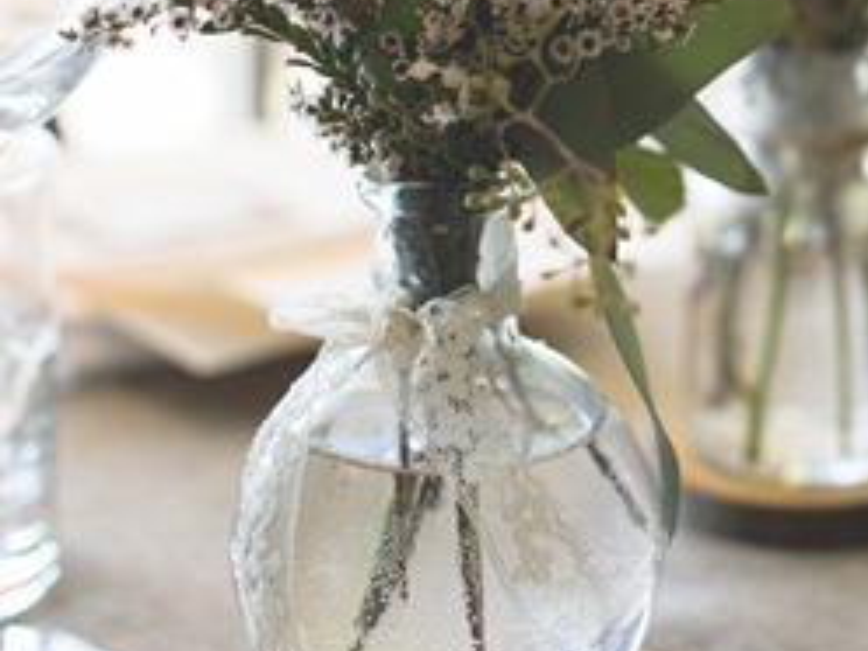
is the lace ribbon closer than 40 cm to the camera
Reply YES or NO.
NO

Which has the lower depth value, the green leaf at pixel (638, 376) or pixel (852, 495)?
the green leaf at pixel (638, 376)

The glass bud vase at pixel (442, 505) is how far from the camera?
about 76.1 cm

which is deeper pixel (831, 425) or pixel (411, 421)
pixel (831, 425)

